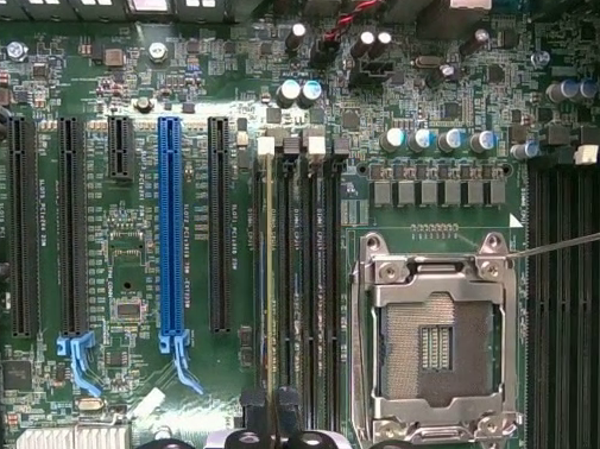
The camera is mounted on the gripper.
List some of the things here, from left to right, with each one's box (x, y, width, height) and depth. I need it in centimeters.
1. black expansion slot: [7, 116, 32, 223], 18.8 cm
2. black expansion slot: [58, 118, 30, 216], 19.4 cm
3. black expansion slot: [108, 115, 27, 68], 19.1 cm
4. blue expansion slot: [158, 116, 45, 278], 19.0 cm
5. black expansion slot: [208, 118, 24, 215], 19.6 cm
6. cylindrical capacitor: [276, 80, 25, 28], 19.5 cm
7. cylindrical capacitor: [284, 23, 23, 29], 19.1 cm
8. cylindrical capacitor: [379, 128, 27, 25], 19.9 cm
9. cylindrical capacitor: [437, 128, 26, 25], 20.0 cm
10. cylindrical capacitor: [459, 29, 32, 28], 19.8 cm
11. cylindrical capacitor: [469, 131, 26, 22], 20.1 cm
12. cylindrical capacitor: [547, 80, 33, 23], 20.4 cm

